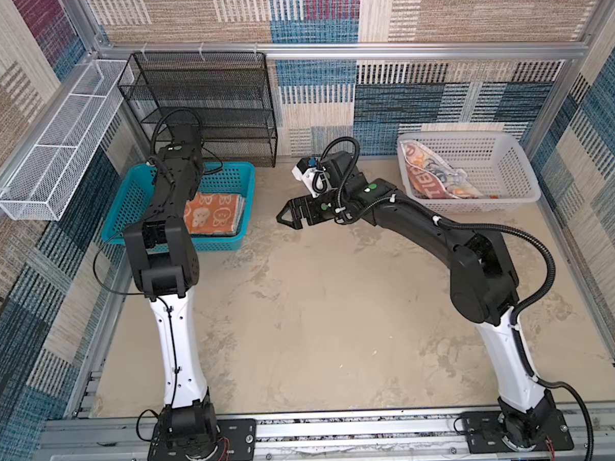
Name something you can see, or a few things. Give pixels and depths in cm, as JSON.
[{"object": "white wire mesh tray", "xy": [79, 123], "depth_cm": 83.0}, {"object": "aluminium frame post", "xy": [535, 144], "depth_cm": 120.3}]
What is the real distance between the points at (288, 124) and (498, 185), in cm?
65.1
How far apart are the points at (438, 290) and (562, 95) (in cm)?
64.5
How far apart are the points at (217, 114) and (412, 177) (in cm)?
59.7
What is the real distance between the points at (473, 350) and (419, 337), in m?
0.120
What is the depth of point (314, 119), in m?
1.157
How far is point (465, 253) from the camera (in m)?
0.559
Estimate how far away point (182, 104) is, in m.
1.110
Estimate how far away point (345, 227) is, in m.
1.067
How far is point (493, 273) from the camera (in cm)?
59.2
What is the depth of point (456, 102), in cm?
112.2
